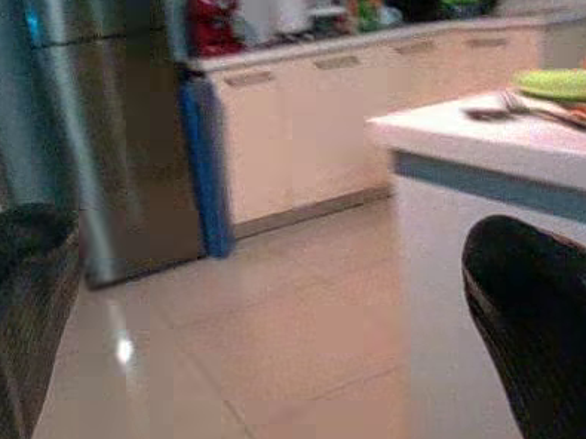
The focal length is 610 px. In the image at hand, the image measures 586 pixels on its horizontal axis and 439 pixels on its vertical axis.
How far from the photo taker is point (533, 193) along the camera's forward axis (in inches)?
23.66

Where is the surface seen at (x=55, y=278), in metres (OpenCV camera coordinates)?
(-0.033, 0.008, 0.082)

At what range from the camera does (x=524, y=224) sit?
0.097m

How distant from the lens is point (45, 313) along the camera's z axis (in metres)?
0.080

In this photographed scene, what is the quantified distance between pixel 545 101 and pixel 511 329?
2.284 ft

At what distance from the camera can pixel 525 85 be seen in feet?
2.669

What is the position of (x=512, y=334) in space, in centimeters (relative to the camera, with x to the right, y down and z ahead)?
(3.1, 1.7, 9.2)

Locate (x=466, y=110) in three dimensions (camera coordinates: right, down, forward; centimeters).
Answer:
(20.3, -13.0, 73.5)

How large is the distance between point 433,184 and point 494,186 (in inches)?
3.58

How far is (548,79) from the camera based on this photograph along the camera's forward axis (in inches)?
32.91

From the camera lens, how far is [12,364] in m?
0.070

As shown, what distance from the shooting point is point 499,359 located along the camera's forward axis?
98mm

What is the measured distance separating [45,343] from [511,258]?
0.067 m

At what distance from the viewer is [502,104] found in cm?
74.5

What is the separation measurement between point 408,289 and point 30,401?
76.5 cm

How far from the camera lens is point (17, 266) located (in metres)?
0.071
